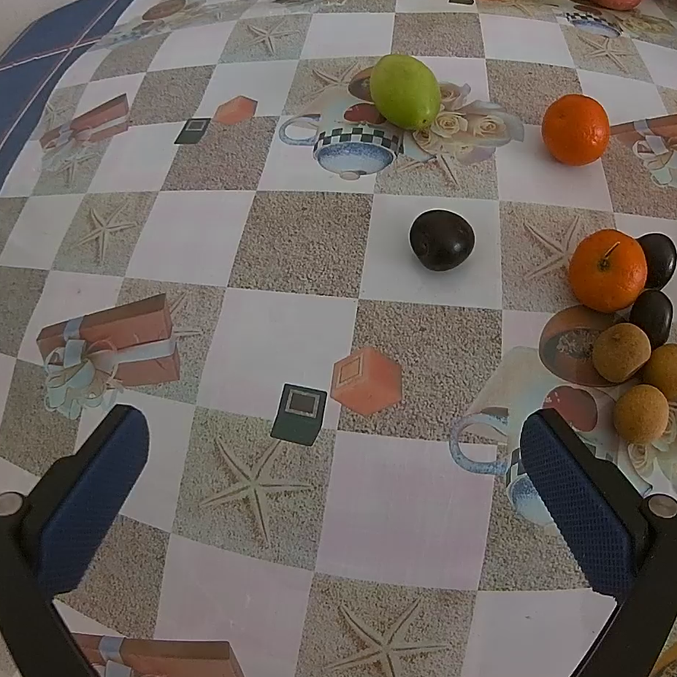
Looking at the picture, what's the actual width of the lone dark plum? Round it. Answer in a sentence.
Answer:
It's about 1 inch across.
